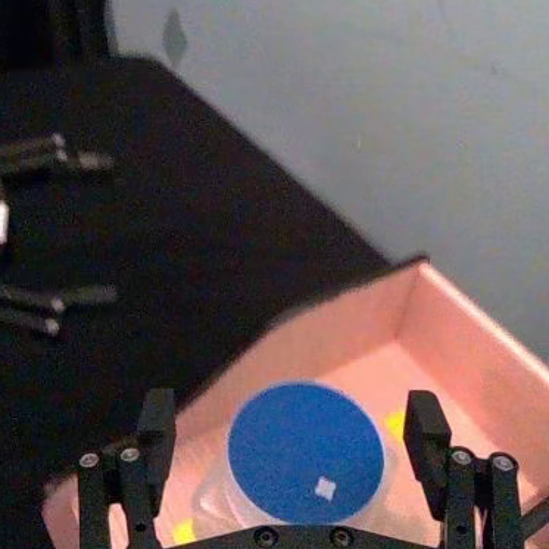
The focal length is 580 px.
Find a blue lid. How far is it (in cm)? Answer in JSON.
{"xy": [305, 448], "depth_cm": 19.1}
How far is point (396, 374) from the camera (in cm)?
28.6
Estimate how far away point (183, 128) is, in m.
0.624
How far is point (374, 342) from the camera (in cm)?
29.2
